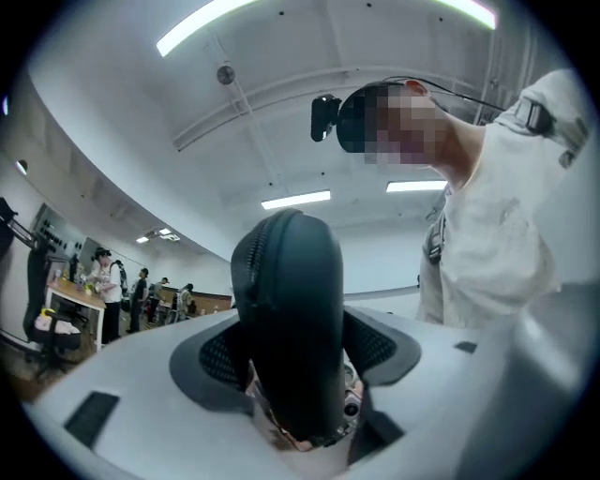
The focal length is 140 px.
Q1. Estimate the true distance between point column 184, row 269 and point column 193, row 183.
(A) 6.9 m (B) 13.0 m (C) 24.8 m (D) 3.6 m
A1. D

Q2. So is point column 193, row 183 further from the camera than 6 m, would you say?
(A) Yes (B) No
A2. B

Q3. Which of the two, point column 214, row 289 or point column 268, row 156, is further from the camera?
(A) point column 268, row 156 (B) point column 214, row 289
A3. B

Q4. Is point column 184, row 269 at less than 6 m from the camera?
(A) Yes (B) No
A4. A

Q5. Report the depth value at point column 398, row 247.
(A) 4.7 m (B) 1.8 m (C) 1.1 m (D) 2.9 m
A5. D

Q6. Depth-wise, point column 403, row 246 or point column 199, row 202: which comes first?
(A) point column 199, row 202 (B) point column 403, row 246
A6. A

